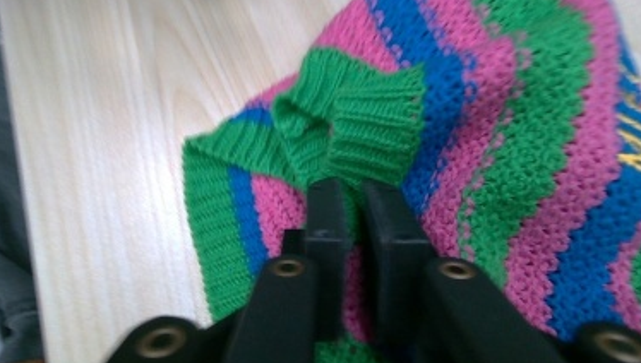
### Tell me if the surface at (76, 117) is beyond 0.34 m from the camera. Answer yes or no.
No

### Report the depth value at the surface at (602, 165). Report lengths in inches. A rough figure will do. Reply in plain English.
From the viewpoint of this photo, the surface at (602, 165) is 3 in away.

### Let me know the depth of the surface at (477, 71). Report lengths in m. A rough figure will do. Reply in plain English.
From where the picture was taken, the surface at (477, 71) is about 0.08 m away.

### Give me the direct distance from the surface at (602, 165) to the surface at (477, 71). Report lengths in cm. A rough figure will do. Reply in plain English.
From the surface at (602, 165) to the surface at (477, 71) it is 3 cm.

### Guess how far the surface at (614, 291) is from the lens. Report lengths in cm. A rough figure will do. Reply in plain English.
The surface at (614, 291) sits 8 cm from the camera.

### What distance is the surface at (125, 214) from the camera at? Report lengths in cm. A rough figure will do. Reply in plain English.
Measured from the camera, the surface at (125, 214) is 13 cm away.

